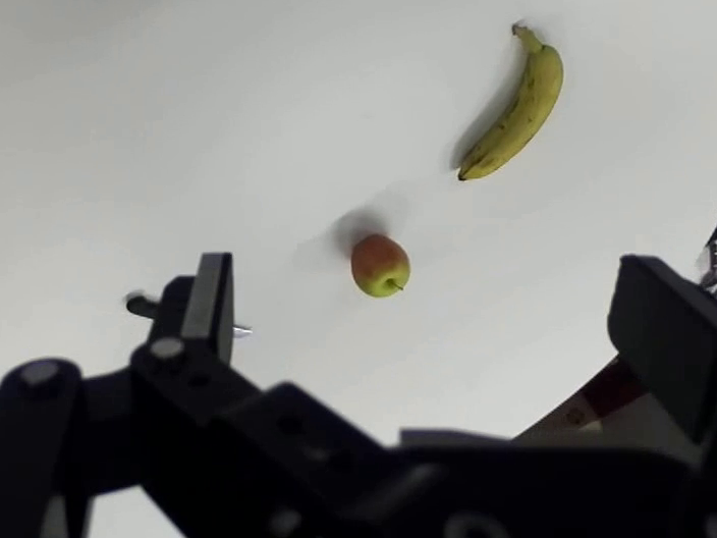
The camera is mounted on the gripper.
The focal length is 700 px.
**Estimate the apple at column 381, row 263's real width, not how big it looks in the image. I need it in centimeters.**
About 6.6 centimeters

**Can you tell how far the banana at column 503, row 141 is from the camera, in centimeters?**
About 76.7 centimeters

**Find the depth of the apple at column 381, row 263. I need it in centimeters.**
About 79.2 centimeters

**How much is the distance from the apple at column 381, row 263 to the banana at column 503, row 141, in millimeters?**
About 191 millimeters

